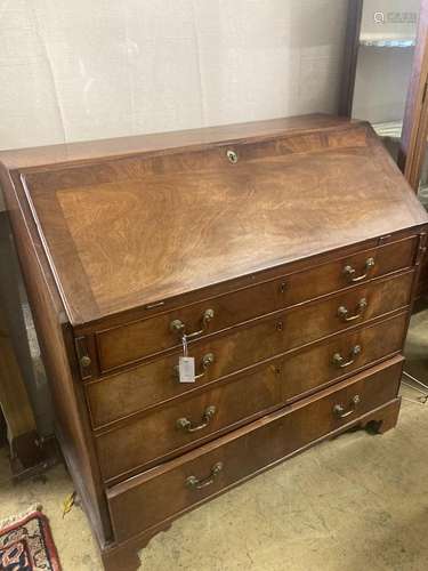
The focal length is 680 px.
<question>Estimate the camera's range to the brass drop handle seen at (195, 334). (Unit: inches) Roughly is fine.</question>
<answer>65 in</answer>
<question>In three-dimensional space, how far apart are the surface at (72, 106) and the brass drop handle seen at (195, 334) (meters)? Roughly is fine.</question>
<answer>0.74 m</answer>
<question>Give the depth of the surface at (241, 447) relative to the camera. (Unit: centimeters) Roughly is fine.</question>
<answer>192 cm</answer>
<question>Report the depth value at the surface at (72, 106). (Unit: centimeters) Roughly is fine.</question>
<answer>188 cm</answer>
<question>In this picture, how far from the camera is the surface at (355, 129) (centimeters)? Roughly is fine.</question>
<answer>200 cm</answer>
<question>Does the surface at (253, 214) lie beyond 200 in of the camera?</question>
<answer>No</answer>
